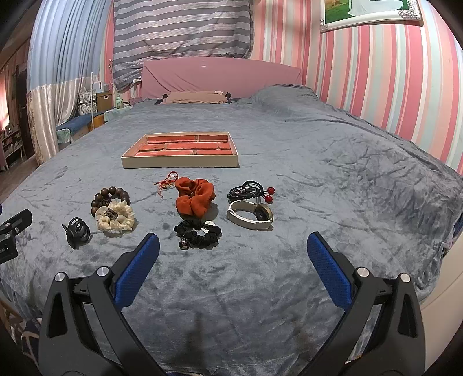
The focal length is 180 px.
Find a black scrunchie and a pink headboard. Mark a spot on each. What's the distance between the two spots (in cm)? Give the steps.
Black scrunchie: pixel (193, 238), depth: about 25.3 cm
Pink headboard: pixel (242, 77), depth: about 183.2 cm
Gap across the image: about 134.0 cm
Depth gap = 183.2 - 25.3 = 157.9 cm
Total distance = sqrt(gap across the image^2 + depth gap^2) = sqrt(134.0^2 + 157.9^2) = 207.1 cm
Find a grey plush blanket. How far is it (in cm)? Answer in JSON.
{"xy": [248, 306], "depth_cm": 18.1}
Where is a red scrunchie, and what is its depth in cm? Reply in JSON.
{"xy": [196, 193], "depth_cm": 31.1}
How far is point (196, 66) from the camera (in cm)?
173.9
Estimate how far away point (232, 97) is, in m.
1.93
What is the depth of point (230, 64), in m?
1.77
